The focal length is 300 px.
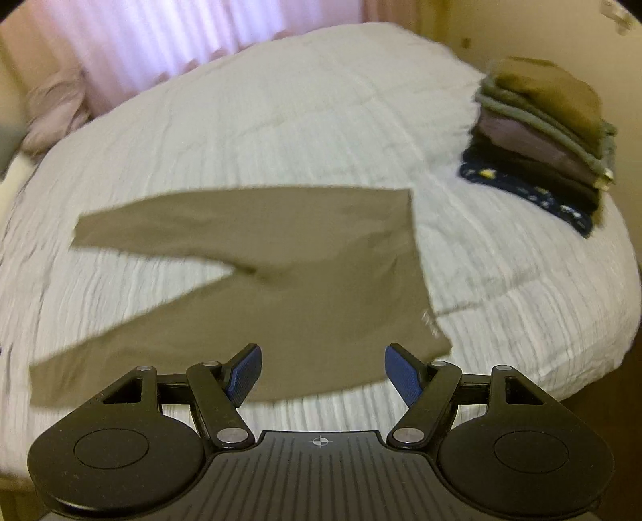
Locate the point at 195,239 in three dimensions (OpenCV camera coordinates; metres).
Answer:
(-0.230, -0.067, 0.490)

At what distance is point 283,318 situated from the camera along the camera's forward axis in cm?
39.3

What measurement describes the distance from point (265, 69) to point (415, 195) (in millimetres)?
735

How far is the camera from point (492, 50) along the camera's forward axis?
3.880 feet

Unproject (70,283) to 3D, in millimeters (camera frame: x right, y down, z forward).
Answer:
(-565, 13, 481)

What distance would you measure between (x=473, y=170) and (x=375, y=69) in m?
0.499

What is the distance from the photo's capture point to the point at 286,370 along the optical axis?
353 mm

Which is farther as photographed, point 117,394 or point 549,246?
point 549,246

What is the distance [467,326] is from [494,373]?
315 millimetres

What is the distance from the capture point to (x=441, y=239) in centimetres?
43.3

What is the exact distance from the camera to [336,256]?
16.80 inches

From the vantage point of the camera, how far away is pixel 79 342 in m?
0.407

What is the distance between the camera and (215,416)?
0.064m

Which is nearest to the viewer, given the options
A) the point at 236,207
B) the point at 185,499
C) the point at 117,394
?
the point at 185,499

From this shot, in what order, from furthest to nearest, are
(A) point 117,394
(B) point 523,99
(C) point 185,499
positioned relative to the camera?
(B) point 523,99
(A) point 117,394
(C) point 185,499

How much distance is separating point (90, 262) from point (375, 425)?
631 millimetres

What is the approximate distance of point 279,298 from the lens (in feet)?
1.341

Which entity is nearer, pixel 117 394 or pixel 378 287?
pixel 117 394

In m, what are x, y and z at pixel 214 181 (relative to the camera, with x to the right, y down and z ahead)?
(-0.227, -0.197, 0.557)

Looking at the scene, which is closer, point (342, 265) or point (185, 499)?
point (185, 499)

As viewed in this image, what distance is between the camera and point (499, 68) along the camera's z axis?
33.5 cm

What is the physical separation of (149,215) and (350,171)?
420 mm

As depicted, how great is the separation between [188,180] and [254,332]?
39.2 centimetres
